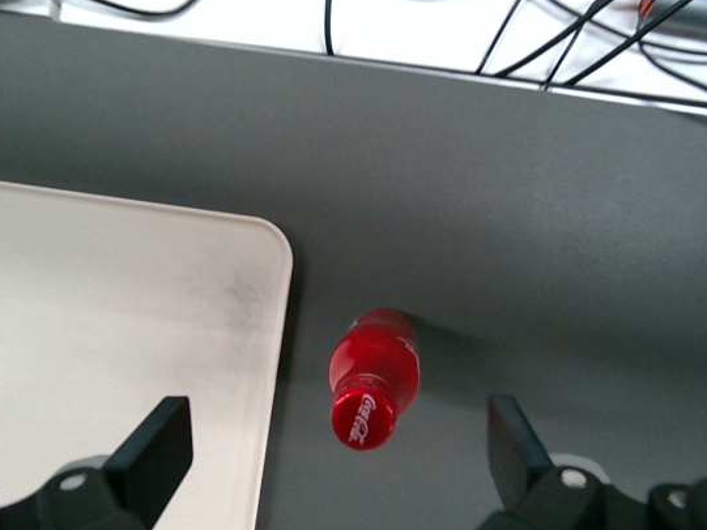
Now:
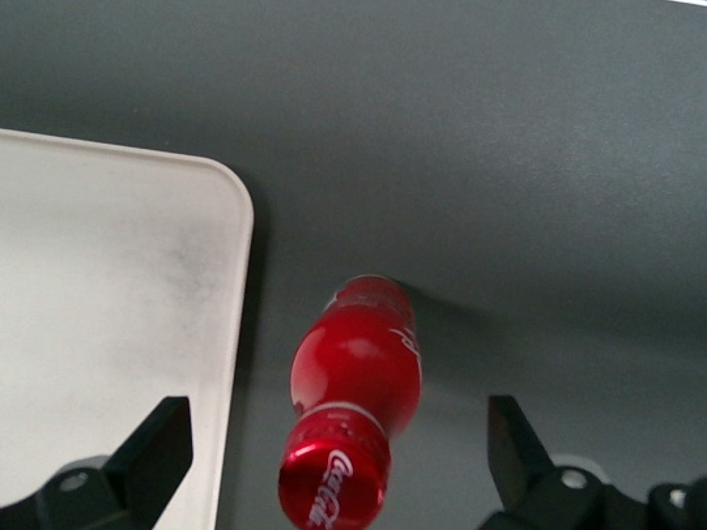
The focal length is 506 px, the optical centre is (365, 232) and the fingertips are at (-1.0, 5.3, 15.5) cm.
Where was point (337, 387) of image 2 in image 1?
[363, 369]
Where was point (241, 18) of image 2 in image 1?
[283, 113]
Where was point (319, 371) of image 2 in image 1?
[350, 360]
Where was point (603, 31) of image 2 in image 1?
[555, 123]
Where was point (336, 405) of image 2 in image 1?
[363, 375]
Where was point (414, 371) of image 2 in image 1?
[414, 365]
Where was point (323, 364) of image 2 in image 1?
[352, 356]
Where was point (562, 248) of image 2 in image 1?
[530, 285]
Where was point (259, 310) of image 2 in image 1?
[295, 336]
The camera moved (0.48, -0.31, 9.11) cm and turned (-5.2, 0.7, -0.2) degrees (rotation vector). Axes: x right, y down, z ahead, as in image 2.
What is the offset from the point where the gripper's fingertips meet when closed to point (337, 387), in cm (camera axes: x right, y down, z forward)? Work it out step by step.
Match in image 1: (363, 369)
Lens distortion: small
With the camera's turn undone = (363, 369) rotated by (5.2, -0.7, 0.2) degrees = (357, 321)
Shift in y = 321 − 387 = -66 px
Pixels from centre = 321 − 232 = 89 px
Depth = (focal length × move down − pixels from centre × move ahead) ÷ shift = (506 × (-0.31) − 89 × 9.11) ÷ (-66) = (-156.86 − 810.79) ÷ (-66) = -967.65 ÷ (-66) = 14.7 cm
Right of the camera = (x − centre x) × depth ÷ focal length = (337 − 365) × 14.7 ÷ 506 = -0.8 cm
Down from the camera = (y − centre y) × depth ÷ focal length = (387 − 232) × 14.7 ÷ 506 = 4.5 cm
From the fingertips = (right, down, depth) − fingertips = (-0.8, 4.5, 14.7) − (-1.0, 5.3, 15.5) = (0.2, -0.8, -0.8) cm
Between the fingers? yes
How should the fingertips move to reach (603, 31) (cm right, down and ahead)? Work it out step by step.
Match in image 1: (555, 123)
Lens distortion: small
With the camera's turn undone = (555, 123) rotated by (5.2, -0.7, 0.2) degrees = (553, 75)
Shift in x = 553 − 603 = -50 px
Pixels from centre = 553 − 365 = 188 px
Depth = (focal length × move right − pixels from centre × move ahead) ÷ shift = (506 × 0.48 − 188 × 9.11) ÷ (-50) = (242.88 − 1712.68) ÷ (-50) = -1469.8 ÷ (-50) = 29.4 cm
Right of the camera ≈ 14.0 cm
Down from the camera ≈ -11.8 cm
From the fingertips = (right, down, depth) − fingertips = (14.0, -11.8, 29.4) − (-1.0, 5.3, 15.5) = (15.0, -17.1, 13.9) cm
Between the fingers? no
